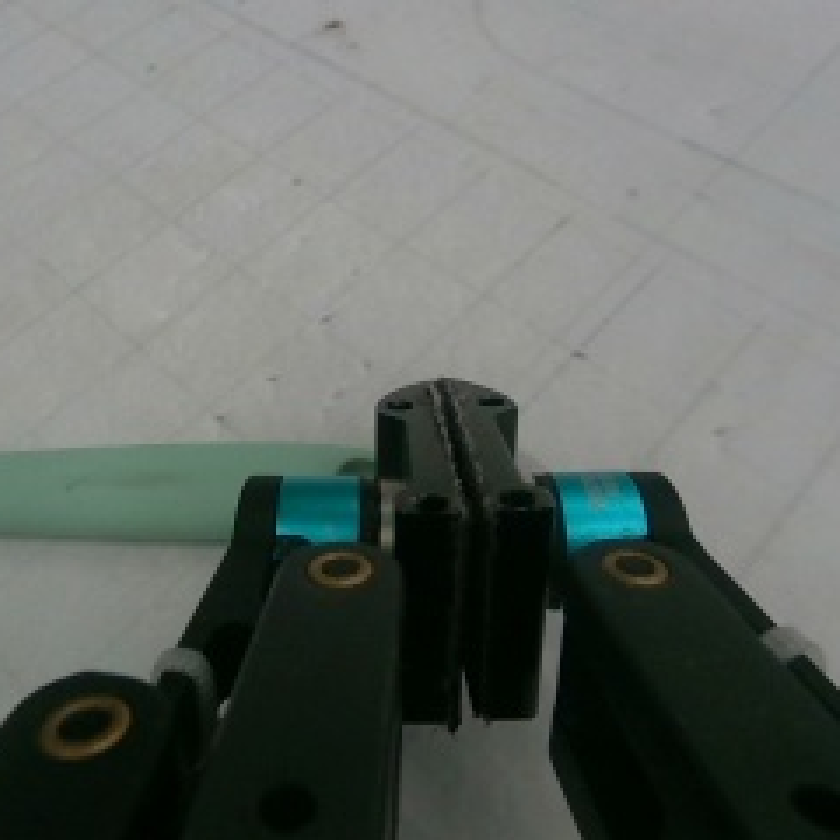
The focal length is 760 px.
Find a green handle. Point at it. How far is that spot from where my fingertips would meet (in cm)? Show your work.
Where the fingertips would meet: at (420, 463), depth ~ 11.2 cm
Green handle: at (40, 491), depth ~ 11.6 cm
Ahead = object depth - fingertip depth = 11.6 - 11.2 = 0.4 cm
Right of the fingertips ~ -5.8 cm
Down from the fingertips ~ 0.5 cm
Straight-line distance = sqrt(ahead**2 + right**2 + down**2) = sqrt(0.4**2 + (-5.8)**2 + 0.5**2) = 5.8 cm
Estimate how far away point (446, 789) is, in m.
0.095
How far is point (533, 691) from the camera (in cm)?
7.7
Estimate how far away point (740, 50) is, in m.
0.164
